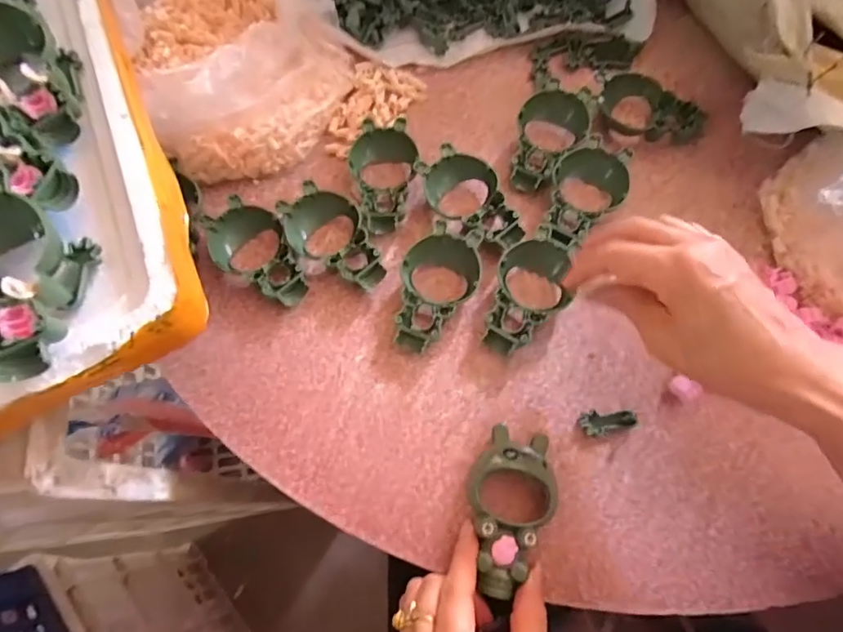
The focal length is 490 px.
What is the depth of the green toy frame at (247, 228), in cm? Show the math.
Edges: (201, 223), (307, 285)
True size ≈ 9.9 cm
Size in pixels = sqrt((307 - 201)^2 + (285 - 223)^2) = 123 px
Depth = focal length * true size / size in pixels = 490 * 9.9 / 123 = 39.4 cm
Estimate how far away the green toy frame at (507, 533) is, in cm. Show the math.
Edges: (494, 426), (513, 598)
True size ≈ 11.3 cm
Size in pixels = sqrt((513 - 494)^2 + (598 - 426)^2) = 173 px
Depth = focal length * true size / size in pixels = 490 * 11.3 / 173 = 32.0 cm
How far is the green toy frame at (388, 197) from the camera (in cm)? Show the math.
Edges: (367, 121), (397, 226)
True size ≈ 9.3 cm
Size in pixels = sqrt((397 - 367)^2 + (226 - 121)^2) = 109 px
Depth = focal length * true size / size in pixels = 490 * 9.3 / 109 = 41.8 cm
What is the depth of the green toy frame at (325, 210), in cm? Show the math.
Edges: (303, 182), (380, 281)
True size ≈ 10.2 cm
Size in pixels = sqrt((380 - 303)^2 + (281 - 182)^2) = 125 px
Depth = focal length * true size / size in pixels = 490 * 10.2 / 125 = 40.0 cm
